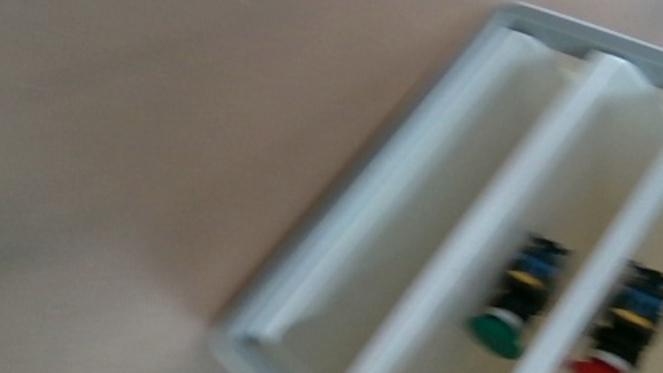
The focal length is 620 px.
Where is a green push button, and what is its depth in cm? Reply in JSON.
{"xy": [548, 279], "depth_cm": 37.9}
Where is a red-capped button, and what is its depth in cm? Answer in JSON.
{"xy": [617, 343], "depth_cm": 34.8}
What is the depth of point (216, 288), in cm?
33.0
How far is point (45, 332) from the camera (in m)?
0.259
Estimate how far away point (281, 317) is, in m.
0.345
